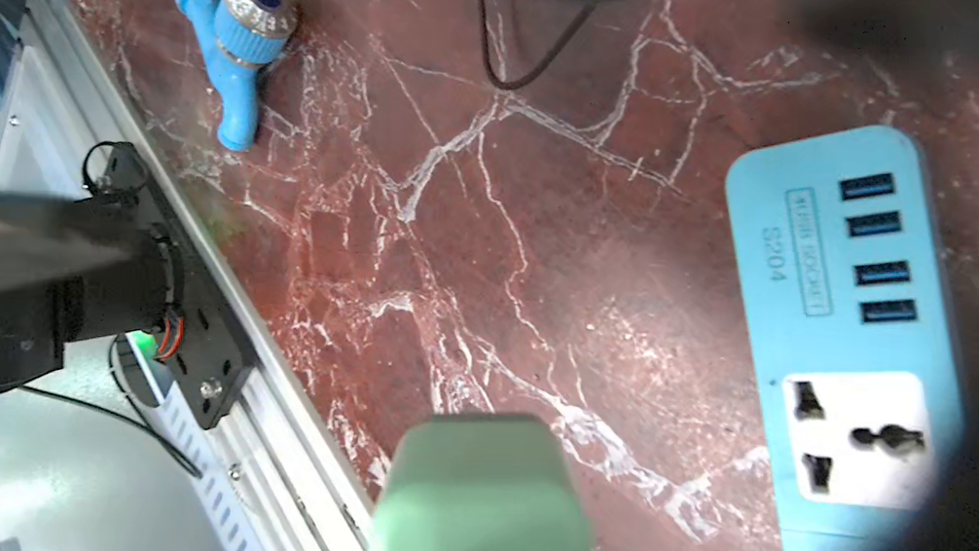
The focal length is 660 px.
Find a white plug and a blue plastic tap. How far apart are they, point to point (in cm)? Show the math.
White plug: at (854, 413), depth ~ 18.1 cm
Blue plastic tap: at (244, 19), depth ~ 33.5 cm
Difference in the image plane ~ 26.6 cm
Depth difference = 33.5 - 18.1 = 15.4 cm
Distance = sqrt(difference in the image plane**2 + depth difference**2) = sqrt(26.6**2 + 15.4**2) = 30.7 cm
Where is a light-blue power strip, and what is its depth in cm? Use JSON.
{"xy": [828, 198], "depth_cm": 18.2}
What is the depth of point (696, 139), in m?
0.233
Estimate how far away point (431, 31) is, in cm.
30.5
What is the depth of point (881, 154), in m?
0.174
